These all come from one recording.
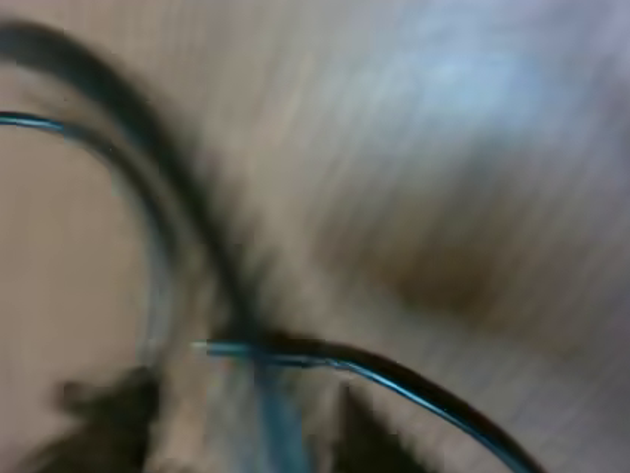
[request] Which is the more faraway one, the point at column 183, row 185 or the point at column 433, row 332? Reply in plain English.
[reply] Of the point at column 183, row 185 and the point at column 433, row 332, the more remote from the camera is the point at column 183, row 185.
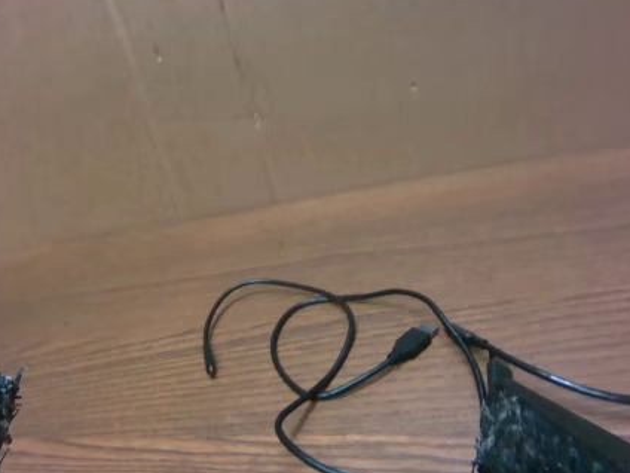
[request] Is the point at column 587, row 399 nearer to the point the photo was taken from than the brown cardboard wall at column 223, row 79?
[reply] yes
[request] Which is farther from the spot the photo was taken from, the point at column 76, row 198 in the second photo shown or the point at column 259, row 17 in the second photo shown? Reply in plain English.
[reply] Of the point at column 76, row 198 in the second photo shown and the point at column 259, row 17 in the second photo shown, the one sitting further away is the point at column 76, row 198 in the second photo shown.
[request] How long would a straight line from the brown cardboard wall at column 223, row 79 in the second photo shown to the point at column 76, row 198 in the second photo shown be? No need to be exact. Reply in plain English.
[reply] The direct distance between the brown cardboard wall at column 223, row 79 in the second photo shown and the point at column 76, row 198 in the second photo shown works out to 300 millimetres.
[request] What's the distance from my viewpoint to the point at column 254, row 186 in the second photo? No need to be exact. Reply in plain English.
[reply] From the lens, the point at column 254, row 186 in the second photo is about 647 millimetres away.
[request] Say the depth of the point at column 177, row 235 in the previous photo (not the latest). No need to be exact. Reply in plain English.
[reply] The point at column 177, row 235 in the previous photo (not the latest) sits 162 millimetres from the camera.
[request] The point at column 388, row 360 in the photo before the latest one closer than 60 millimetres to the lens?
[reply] no
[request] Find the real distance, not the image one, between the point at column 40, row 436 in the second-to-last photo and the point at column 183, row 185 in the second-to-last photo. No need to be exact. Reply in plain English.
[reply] The straight-line distance between the point at column 40, row 436 in the second-to-last photo and the point at column 183, row 185 in the second-to-last photo is 225 millimetres.
